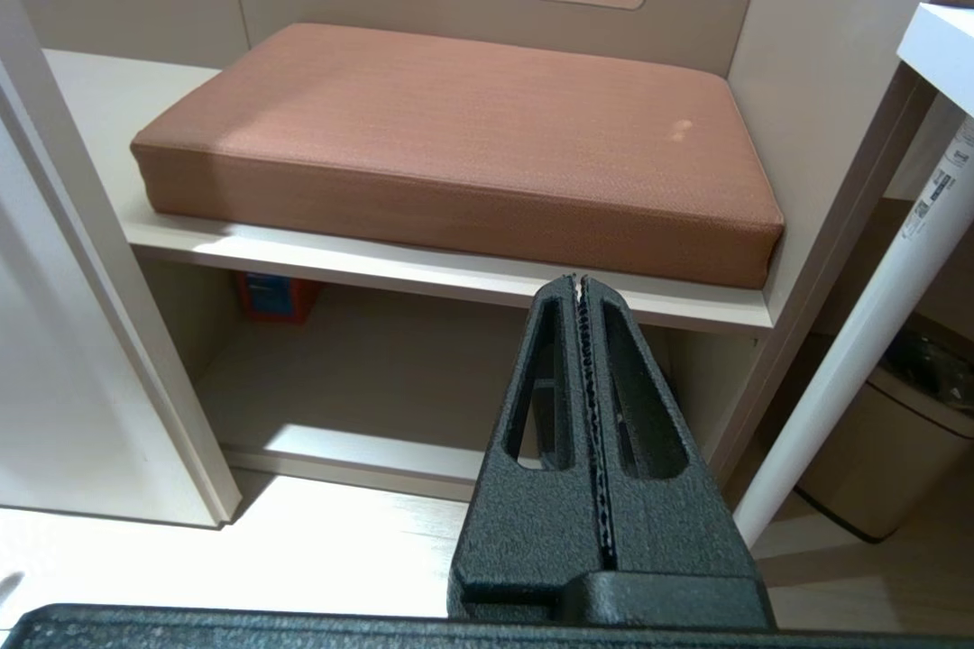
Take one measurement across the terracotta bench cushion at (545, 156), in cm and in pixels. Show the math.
Physical size ≈ 66.6 cm
Edge pixels: (169, 108), (769, 185)
Size in pixels = √((769 - 169)² + (185 - 108)²) = 605 px
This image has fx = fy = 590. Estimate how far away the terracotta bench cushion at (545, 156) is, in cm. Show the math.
Depth = focal length × physical size / size in pixels = 590 × 66.6 / 605 = 64.9 cm
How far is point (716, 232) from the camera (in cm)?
59.1
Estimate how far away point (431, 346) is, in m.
1.018
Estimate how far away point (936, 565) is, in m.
0.876
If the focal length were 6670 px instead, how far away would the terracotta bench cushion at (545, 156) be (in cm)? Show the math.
Depth = focal length × physical size / size in pixels = 6670 × 66.6 / 605 = 734.3 cm
